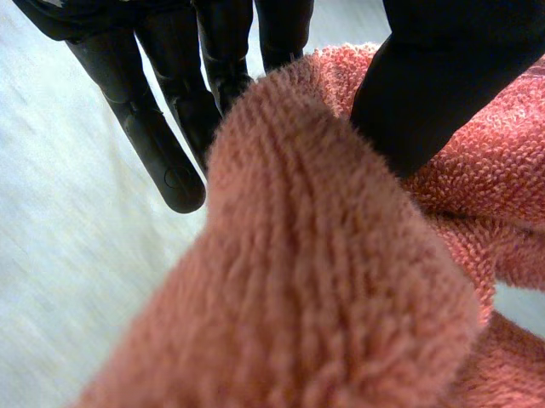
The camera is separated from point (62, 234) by 20.3 in.
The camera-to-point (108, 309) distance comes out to 19.8 in.
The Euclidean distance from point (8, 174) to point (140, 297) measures 11.0 in.
